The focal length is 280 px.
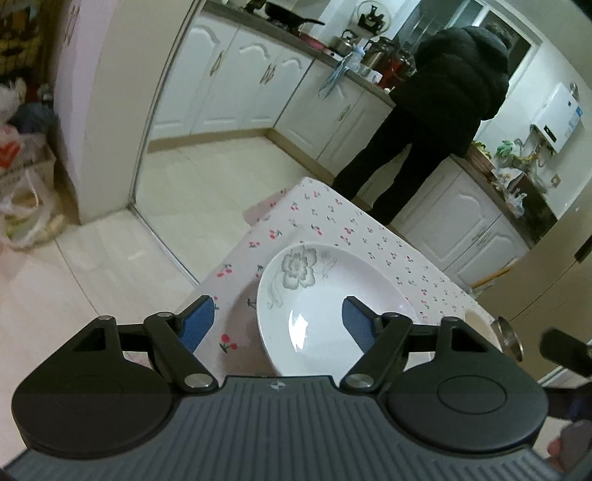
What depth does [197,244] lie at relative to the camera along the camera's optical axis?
90.1cm

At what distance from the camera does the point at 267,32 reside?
1007 millimetres

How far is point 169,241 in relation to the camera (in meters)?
0.85

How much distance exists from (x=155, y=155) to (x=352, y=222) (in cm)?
102.8

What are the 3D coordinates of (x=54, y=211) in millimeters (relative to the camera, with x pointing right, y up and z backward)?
(-692, 68, -619)

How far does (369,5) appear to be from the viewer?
1399 mm

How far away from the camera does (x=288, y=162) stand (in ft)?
5.43

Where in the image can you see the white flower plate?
(326,292)

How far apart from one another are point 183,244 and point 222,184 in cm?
42.0

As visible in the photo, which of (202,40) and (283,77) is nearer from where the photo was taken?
(202,40)

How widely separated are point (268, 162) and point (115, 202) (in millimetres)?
941

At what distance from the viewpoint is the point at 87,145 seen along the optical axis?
56.8cm

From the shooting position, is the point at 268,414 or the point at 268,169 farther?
the point at 268,169

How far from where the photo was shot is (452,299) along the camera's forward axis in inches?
15.61

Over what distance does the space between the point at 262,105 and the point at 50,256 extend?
1316 millimetres

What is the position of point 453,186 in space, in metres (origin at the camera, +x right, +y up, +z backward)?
(0.950, 0.266, -1.314)

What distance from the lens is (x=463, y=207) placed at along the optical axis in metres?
1.32

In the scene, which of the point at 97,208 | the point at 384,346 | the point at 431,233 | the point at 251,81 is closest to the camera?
the point at 384,346
